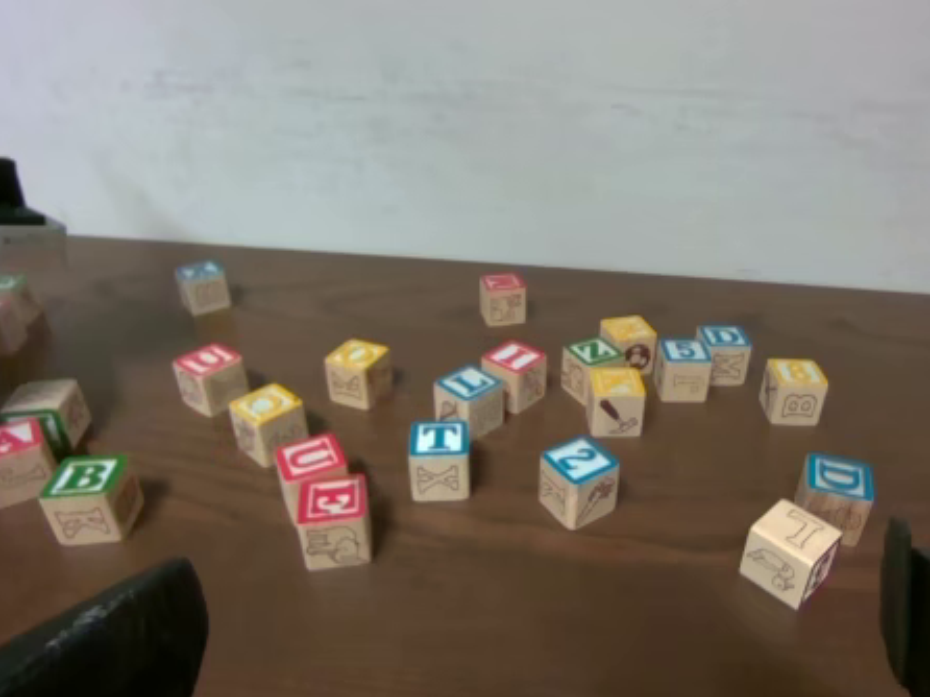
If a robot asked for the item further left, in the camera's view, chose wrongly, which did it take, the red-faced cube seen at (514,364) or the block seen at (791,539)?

The block

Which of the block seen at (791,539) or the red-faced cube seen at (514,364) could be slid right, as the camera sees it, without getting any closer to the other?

The block

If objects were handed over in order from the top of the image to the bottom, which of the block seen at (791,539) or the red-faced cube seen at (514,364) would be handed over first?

The red-faced cube

